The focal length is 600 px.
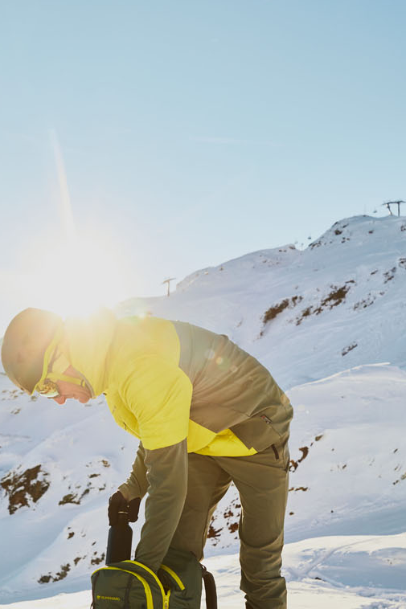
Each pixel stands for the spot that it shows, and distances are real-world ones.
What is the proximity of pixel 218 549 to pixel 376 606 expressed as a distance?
10728 mm

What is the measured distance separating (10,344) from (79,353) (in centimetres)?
31

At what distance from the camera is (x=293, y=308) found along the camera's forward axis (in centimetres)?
4526

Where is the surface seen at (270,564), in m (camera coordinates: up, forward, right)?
(-1.34, 2.90, 0.34)

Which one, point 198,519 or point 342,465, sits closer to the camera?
point 198,519

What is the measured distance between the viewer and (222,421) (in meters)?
2.85

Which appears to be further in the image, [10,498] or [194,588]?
[10,498]

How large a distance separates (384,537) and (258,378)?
887 cm

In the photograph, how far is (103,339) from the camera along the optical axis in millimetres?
2681

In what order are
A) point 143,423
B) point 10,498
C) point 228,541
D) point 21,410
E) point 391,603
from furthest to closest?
1. point 21,410
2. point 10,498
3. point 228,541
4. point 391,603
5. point 143,423

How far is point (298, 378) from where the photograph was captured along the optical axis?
30282mm

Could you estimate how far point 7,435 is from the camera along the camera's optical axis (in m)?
38.4

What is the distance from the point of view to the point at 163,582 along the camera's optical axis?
2.65m

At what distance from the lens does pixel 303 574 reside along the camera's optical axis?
885 cm

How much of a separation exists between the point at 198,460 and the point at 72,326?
98 cm

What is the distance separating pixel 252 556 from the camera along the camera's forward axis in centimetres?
292

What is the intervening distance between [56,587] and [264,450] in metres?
16.2

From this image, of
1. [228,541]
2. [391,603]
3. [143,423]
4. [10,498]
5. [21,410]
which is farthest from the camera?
[21,410]

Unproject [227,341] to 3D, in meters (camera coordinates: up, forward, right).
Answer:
(-0.20, 3.00, 0.13)

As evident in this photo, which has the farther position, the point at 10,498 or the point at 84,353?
the point at 10,498

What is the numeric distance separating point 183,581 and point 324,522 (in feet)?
45.4

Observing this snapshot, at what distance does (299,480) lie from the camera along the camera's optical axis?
17810 mm

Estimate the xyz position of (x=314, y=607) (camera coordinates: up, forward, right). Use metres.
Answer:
(-3.85, 7.05, 1.41)
